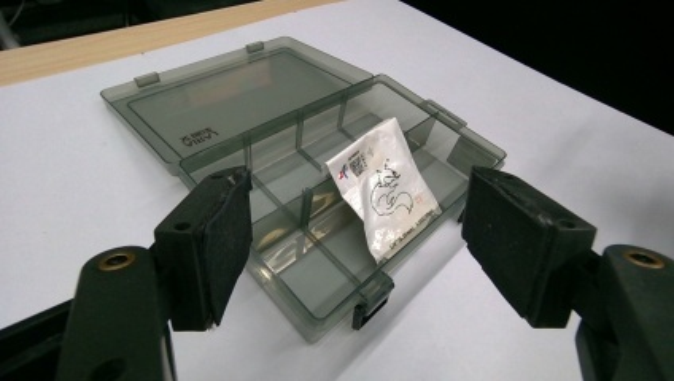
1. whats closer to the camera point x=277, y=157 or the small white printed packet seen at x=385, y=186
It looks like the small white printed packet seen at x=385, y=186 is nearer.
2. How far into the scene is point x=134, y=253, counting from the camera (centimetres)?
Depth: 7.0cm.
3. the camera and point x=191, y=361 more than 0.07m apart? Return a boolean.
true
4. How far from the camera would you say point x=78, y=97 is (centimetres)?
Roughly 28.6cm.
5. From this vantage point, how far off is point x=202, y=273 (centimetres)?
Roughly 7.1cm.
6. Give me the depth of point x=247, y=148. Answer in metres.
The camera is 0.244m from point x=247, y=148.
